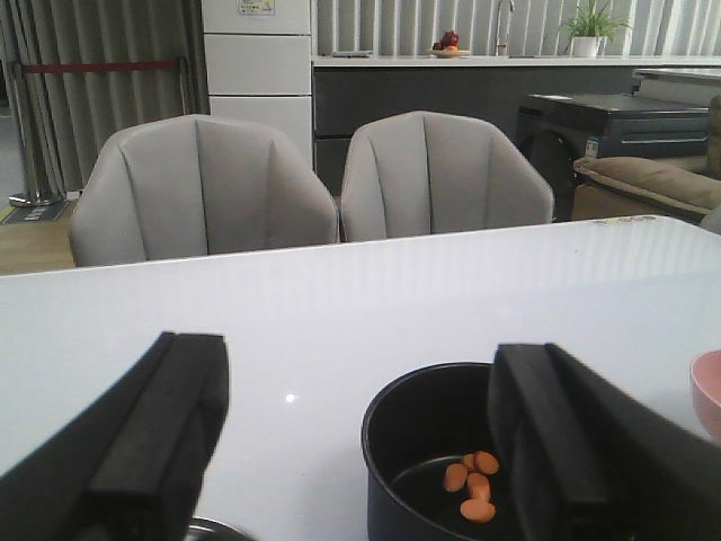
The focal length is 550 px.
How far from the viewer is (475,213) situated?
1.263 meters

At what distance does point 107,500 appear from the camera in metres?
0.070

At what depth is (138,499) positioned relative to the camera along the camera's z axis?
7.0 cm

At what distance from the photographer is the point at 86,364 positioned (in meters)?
0.581

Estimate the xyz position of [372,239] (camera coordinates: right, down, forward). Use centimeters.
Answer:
(2.3, -1.3, 116.4)

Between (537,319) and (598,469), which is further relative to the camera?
(537,319)

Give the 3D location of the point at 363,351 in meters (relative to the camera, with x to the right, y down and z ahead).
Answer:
(0.002, 0.117, 0.612)

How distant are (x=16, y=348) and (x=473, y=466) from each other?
498 millimetres

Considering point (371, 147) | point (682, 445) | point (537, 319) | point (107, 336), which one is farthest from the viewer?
point (371, 147)

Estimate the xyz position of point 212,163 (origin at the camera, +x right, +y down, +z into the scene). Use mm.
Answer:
(-302, -165, 1123)

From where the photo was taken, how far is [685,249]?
919mm

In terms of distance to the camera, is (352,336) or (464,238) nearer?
(352,336)

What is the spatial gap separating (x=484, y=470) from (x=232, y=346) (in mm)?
309

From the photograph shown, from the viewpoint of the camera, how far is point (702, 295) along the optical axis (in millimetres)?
755

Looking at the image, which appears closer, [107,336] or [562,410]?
[562,410]

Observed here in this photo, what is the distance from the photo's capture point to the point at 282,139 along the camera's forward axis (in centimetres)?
115.3

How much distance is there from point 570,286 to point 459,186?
523mm

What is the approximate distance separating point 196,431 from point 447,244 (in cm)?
86.3

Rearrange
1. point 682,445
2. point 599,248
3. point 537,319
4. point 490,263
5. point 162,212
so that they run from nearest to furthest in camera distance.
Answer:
point 682,445
point 537,319
point 490,263
point 599,248
point 162,212

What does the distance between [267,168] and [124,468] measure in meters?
1.078

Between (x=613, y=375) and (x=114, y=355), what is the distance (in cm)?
52.6

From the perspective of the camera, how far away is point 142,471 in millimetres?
73

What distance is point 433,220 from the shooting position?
1277mm
